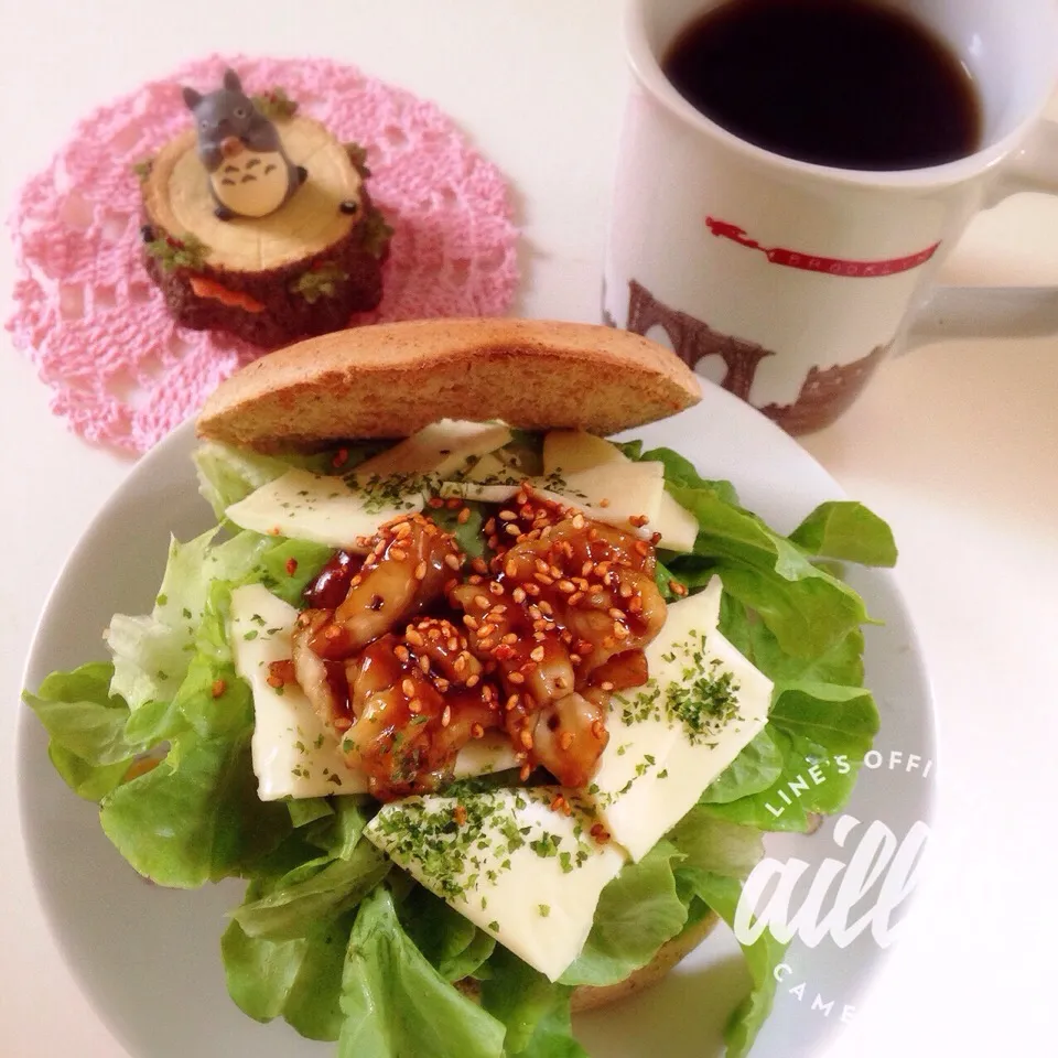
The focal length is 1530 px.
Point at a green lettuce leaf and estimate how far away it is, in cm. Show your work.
Pixel: (770, 559)
Edge pixels: (638, 455), (865, 621)
Apparent size = √((865 − 638)² + (621 − 455)²) = 281 px
Real size ≈ 6.2 cm
Distance = focal length × real size / apparent size = 1530 × 6.2 / 281 = 33.8 cm
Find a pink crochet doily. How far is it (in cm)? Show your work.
Pixel: (127, 312)
Edge pixels: (12, 316), (488, 162)
Apparent size = √((488 − 12)² + (316 − 162)²) = 500 px
Real size ≈ 13.3 cm
Distance = focal length × real size / apparent size = 1530 × 13.3 / 500 = 40.7 cm
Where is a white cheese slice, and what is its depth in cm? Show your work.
Pixel: (294, 716)
Edge pixels: (228, 637), (488, 774)
Apparent size = √((488 − 228)² + (774 − 637)²) = 294 px
Real size ≈ 5.6 cm
Distance = focal length × real size / apparent size = 1530 × 5.6 / 294 = 29.1 cm
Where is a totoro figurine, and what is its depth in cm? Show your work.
Pixel: (241, 152)
Edge pixels: (213, 92), (269, 213)
Apparent size = √((269 − 213)² + (213 − 92)²) = 133 px
Real size ≈ 3.3 cm
Distance = focal length × real size / apparent size = 1530 × 3.3 / 133 = 38.0 cm
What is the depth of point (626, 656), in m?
0.299
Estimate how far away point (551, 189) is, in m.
0.424
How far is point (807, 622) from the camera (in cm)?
33.2
